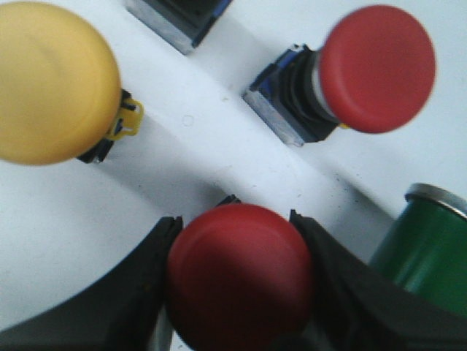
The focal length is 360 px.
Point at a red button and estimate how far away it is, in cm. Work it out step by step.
Pixel: (239, 281)
Edge pixels: (166, 276), (311, 276)
Apparent size = 311 - 166 = 145 px
True size ≈ 3.7 cm
Depth = focal length · true size / apparent size = 360 · 3.7 / 145 = 9.2 cm
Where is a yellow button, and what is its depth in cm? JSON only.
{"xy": [55, 81], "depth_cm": 8.3}
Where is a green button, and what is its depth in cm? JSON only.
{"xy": [427, 252], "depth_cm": 11.9}
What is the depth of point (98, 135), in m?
0.09
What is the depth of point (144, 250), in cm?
9.4
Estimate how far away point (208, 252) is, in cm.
9.0
